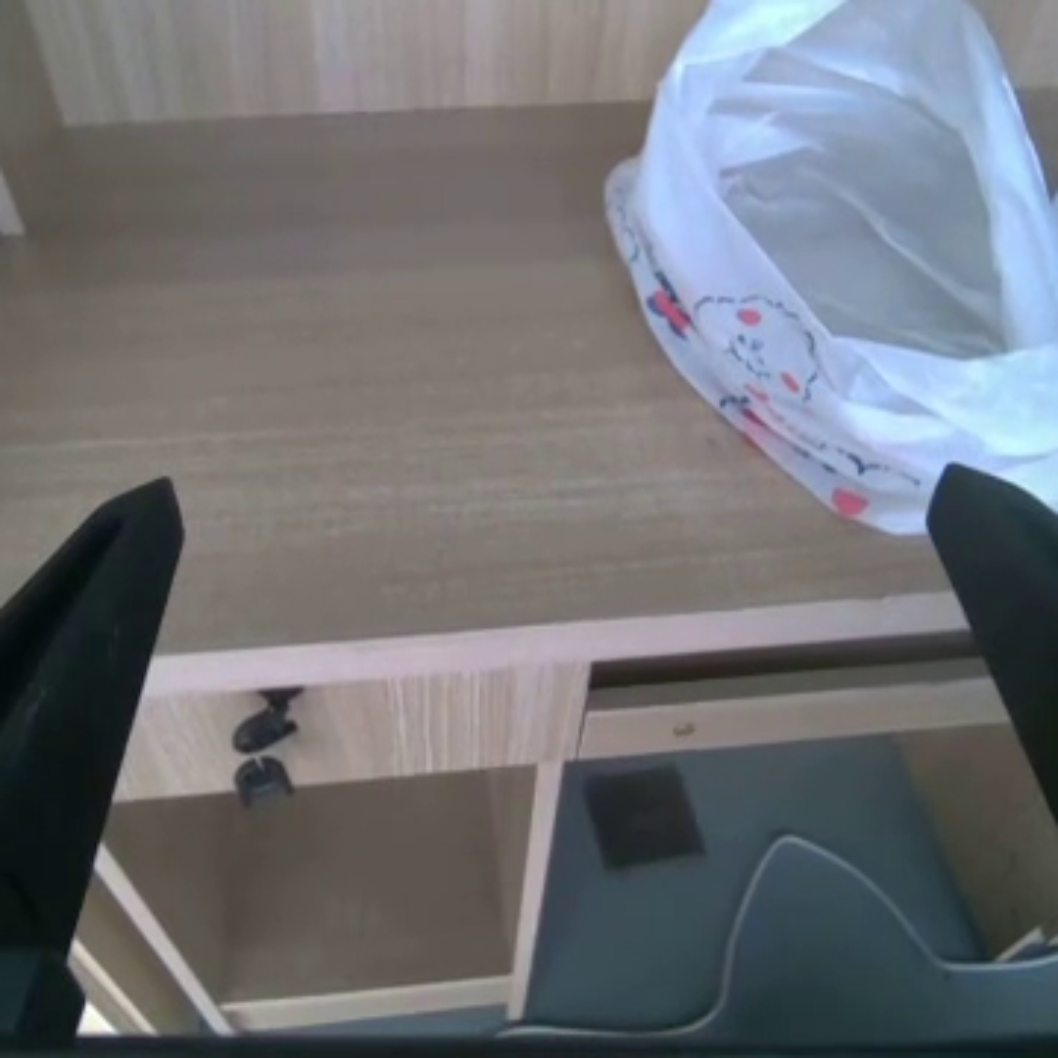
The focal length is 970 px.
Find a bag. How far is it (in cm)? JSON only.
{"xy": [824, 204], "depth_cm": 60.6}
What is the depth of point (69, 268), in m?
0.57
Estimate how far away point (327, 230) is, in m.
0.59
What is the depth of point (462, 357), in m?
0.52
